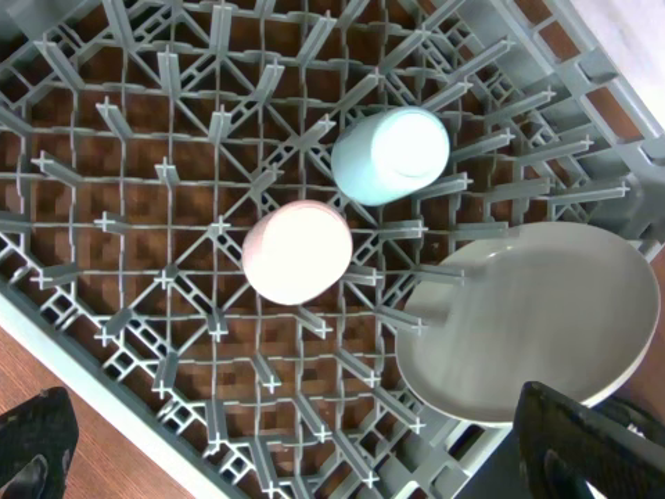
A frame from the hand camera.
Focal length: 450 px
Operator: Which way should a virtual pan shift the view, right or left, so that the plate at x=549, y=318 drifts toward the edge?
Robot: left
Operator: If the gripper sweeps from the far left of the camera view to the far right, does it pass the light-blue cup at x=391, y=150 after or before passing its current position?
Robot: after
